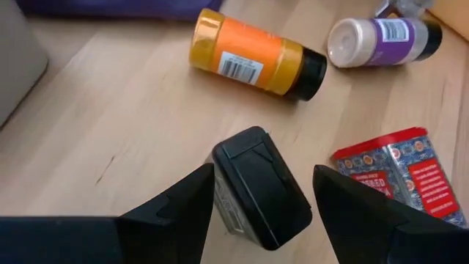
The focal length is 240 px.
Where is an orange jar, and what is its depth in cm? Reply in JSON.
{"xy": [253, 62], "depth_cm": 18.9}
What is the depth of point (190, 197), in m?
0.073
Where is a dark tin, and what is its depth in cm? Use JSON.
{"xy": [260, 187], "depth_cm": 11.9}
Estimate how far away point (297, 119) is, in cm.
22.9
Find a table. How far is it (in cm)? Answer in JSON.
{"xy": [110, 117], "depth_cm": 18.8}
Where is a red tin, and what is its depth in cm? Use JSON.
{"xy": [400, 172], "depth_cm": 15.9}
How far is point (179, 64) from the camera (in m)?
0.215
